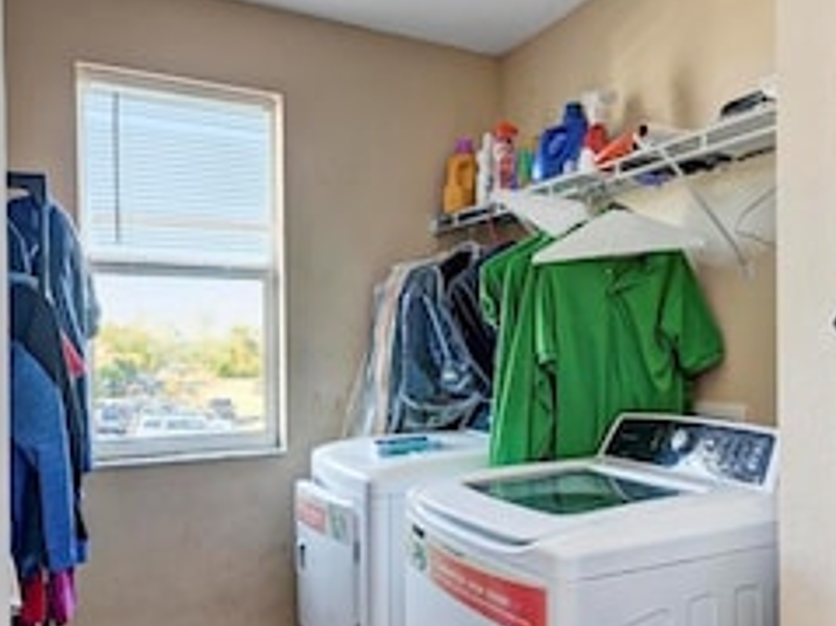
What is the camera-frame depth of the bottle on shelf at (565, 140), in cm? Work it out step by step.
Edges: (575, 100), (548, 180)
True size parallel to the image plane ≈ 27.3 cm
Size in pixels = sqrt((575 - 548)^2 + (180 - 100)^2) = 84 px
Focal length ≈ 810 px
Depth = focal length * true size / size in pixels = 810 * 27.3 / 84 = 263.2 cm
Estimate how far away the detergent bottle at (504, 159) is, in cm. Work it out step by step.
Edges: (498, 122), (501, 192)
True size parallel to the image plane ≈ 25.9 cm
Size in pixels = sqrt((501 - 498)^2 + (192 - 122)^2) = 70 px
Depth = focal length * true size / size in pixels = 810 * 25.9 / 70 = 299.7 cm
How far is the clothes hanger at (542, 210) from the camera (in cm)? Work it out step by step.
Edges: (495, 192), (588, 219)
True size parallel to the image plane ≈ 28.0 cm
Size in pixels = sqrt((588 - 495)^2 + (219 - 192)^2) = 97 px
Depth = focal length * true size / size in pixels = 810 * 28.0 / 97 = 233.8 cm
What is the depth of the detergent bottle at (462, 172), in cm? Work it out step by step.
Edges: (463, 137), (457, 215)
True size parallel to the image plane ≈ 30.6 cm
Size in pixels = sqrt((463 - 457)^2 + (215 - 137)^2) = 78 px
Depth = focal length * true size / size in pixels = 810 * 30.6 / 78 = 317.8 cm
